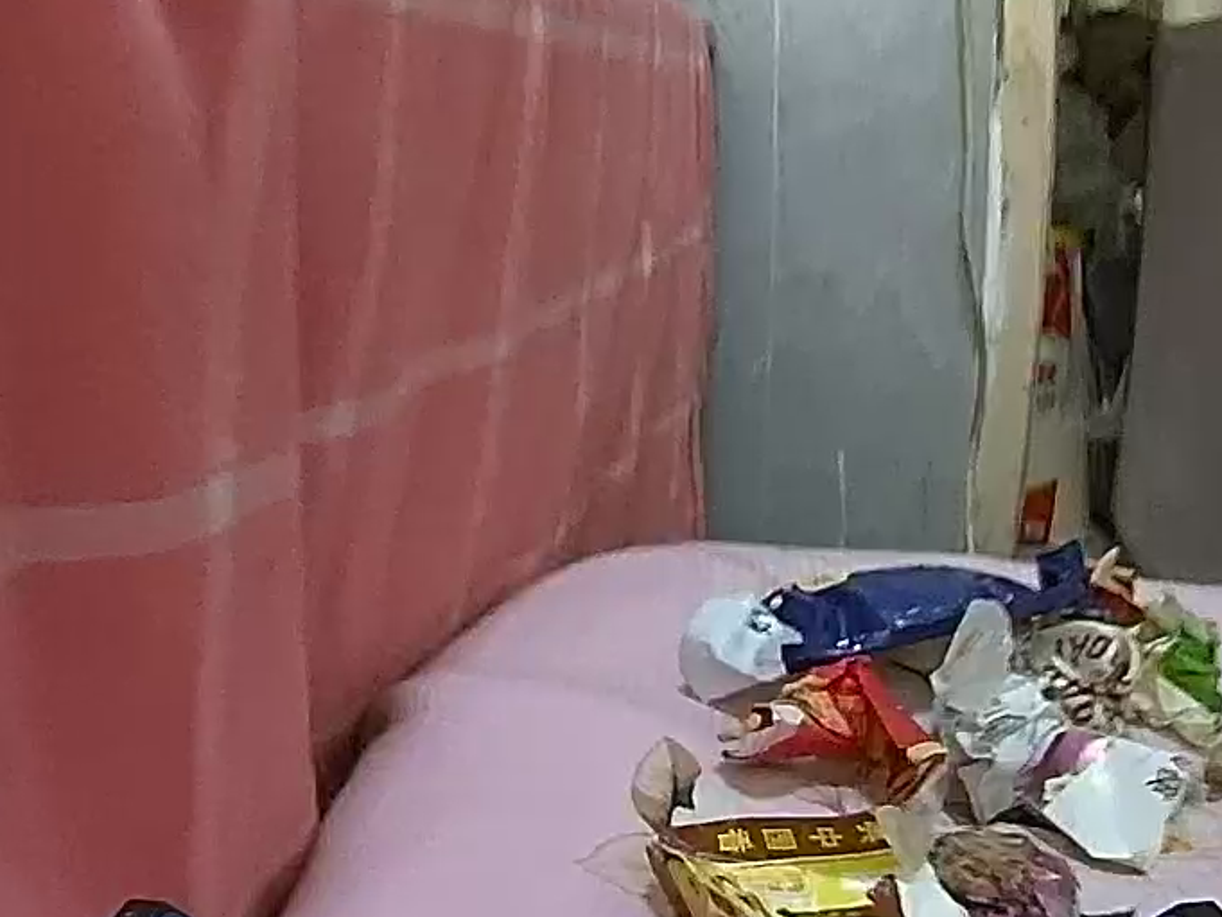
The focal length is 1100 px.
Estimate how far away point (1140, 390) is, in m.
1.503
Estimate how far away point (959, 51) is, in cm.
69.0
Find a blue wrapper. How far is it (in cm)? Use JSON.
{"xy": [867, 612], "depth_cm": 31.2}
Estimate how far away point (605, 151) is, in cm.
43.0
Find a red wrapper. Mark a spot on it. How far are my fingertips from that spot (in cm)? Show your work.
Where the fingertips would meet: at (658, 884), depth ~ 13.1 cm
Red wrapper: at (837, 711), depth ~ 27.9 cm
Ahead = object depth - fingertip depth = 27.9 - 13.1 = 14.8 cm
Right of the fingertips ~ 4.5 cm
Down from the fingertips ~ -0.6 cm
Total distance = sqrt(ahead**2 + right**2 + down**2) = sqrt(14.8**2 + 4.5**2 + (-0.6)**2) = 15.5 cm
